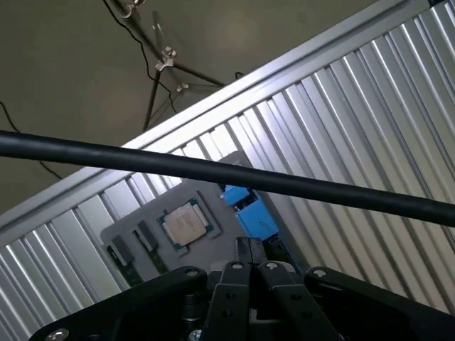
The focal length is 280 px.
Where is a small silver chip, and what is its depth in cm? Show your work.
Position in the image: (186, 224)
Endpoints: (168, 234), (202, 214)
Size in pixels = sqrt((202 - 168)^2 + (234 - 214)^2) = 39 px
Physical size ≈ 4.9 cm
Distance = focal length * physical size / size in pixels = 280 * 4.9 / 39 = 35.2 cm
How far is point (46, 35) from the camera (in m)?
1.182
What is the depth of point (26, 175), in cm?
120.2
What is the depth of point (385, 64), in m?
0.341
